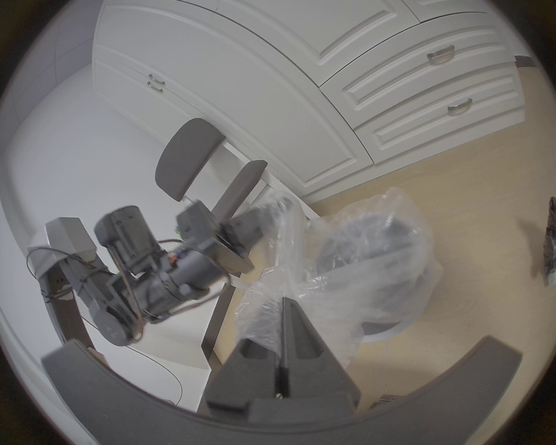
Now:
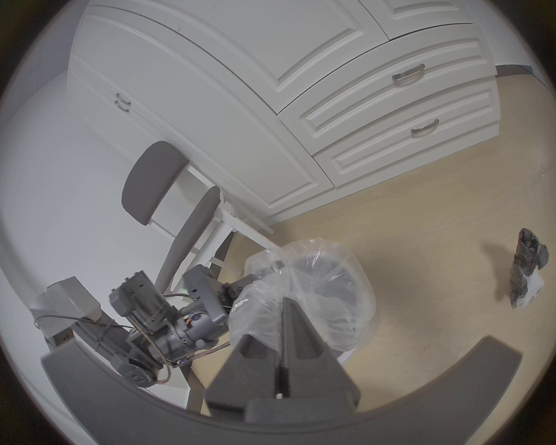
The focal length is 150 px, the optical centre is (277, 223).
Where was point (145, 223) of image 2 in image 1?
[178, 199]
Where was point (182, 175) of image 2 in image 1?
[218, 152]
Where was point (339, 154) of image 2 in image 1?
[380, 129]
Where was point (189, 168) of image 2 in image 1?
[226, 144]
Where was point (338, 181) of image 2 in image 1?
[377, 157]
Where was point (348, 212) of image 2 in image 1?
[388, 189]
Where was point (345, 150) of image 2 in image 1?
[386, 125]
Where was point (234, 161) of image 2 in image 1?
[272, 136]
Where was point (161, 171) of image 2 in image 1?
[197, 147]
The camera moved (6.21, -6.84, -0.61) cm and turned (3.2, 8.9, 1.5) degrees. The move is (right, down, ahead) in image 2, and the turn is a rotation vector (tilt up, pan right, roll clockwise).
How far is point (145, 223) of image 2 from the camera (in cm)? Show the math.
Match in image 1: (178, 199)
Lens distortion: too large to triangulate
Estimated depth ≈ 57.5 cm
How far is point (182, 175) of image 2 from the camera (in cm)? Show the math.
Match in image 1: (218, 152)
Lens distortion: too large to triangulate
Estimated depth ≈ 69.0 cm
